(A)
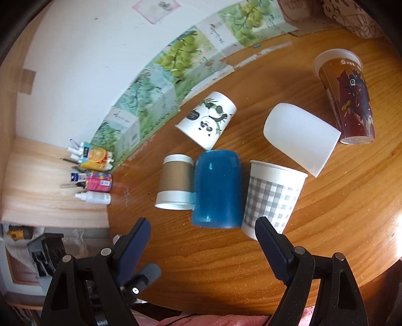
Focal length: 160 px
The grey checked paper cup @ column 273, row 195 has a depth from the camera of 15 cm.
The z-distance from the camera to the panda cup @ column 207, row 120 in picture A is 21 cm.
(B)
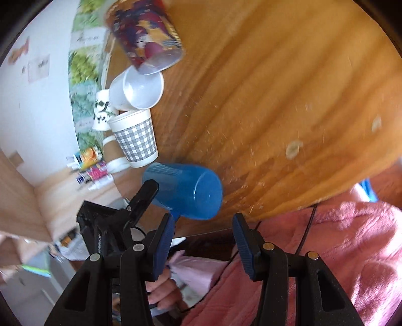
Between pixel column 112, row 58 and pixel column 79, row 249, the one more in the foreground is pixel column 112, row 58.
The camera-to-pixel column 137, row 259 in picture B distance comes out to 6 cm.
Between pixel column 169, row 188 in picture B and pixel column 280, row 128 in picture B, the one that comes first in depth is pixel column 280, row 128 in picture B.
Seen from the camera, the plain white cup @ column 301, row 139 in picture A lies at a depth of 14 cm.
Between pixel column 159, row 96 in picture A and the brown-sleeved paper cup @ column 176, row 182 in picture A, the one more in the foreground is the brown-sleeved paper cup @ column 176, row 182 in picture A.
